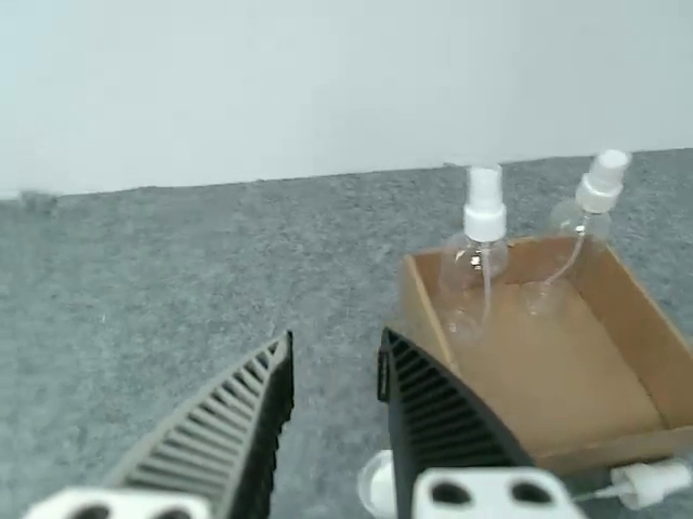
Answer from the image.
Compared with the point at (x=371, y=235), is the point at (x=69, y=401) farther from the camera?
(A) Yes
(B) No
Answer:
B
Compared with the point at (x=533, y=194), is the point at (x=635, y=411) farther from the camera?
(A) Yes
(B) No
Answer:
B
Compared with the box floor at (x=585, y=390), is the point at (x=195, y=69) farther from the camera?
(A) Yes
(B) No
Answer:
A
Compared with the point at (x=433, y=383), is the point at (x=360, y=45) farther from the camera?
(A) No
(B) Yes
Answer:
B
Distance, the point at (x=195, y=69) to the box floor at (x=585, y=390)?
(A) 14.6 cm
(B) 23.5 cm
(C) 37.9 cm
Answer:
C
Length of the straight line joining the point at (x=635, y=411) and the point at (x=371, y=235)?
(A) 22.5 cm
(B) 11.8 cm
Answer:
A
